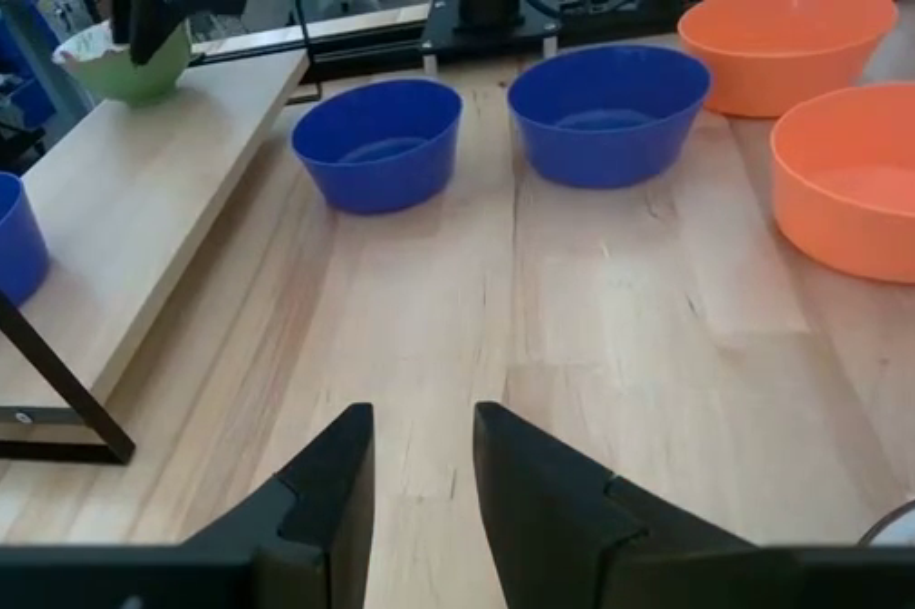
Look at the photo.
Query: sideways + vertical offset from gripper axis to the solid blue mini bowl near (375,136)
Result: left by 10 millimetres; up by 44 millimetres
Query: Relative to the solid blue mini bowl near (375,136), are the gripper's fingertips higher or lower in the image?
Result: lower
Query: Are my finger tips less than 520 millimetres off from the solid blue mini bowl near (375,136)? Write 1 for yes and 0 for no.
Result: 1
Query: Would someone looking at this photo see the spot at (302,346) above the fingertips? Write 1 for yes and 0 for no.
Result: 1
